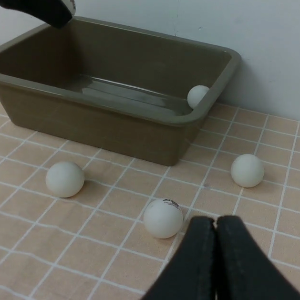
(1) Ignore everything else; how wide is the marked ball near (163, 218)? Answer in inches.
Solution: Around 1.6 in.
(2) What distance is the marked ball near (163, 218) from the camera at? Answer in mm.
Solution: Around 425 mm.
